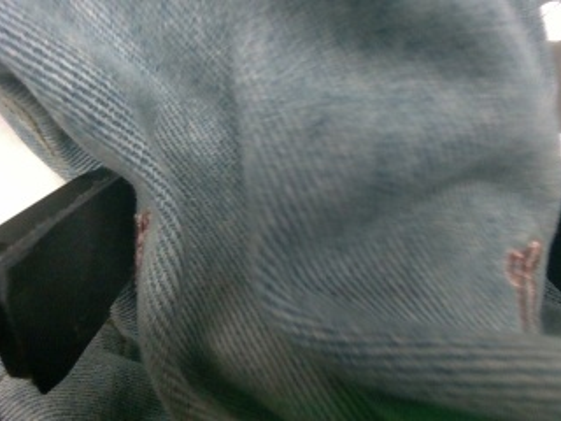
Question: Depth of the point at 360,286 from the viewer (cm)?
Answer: Approximately 6.5 centimeters.

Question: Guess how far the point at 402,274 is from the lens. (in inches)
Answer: Approximately 2.5 inches.

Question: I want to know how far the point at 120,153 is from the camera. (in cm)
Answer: Approximately 7.5 centimeters.

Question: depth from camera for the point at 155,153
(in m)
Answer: Approximately 0.074 meters.

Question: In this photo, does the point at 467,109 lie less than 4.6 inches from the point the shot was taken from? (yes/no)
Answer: Yes.

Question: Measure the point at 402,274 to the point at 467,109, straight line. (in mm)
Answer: Approximately 32 millimeters.

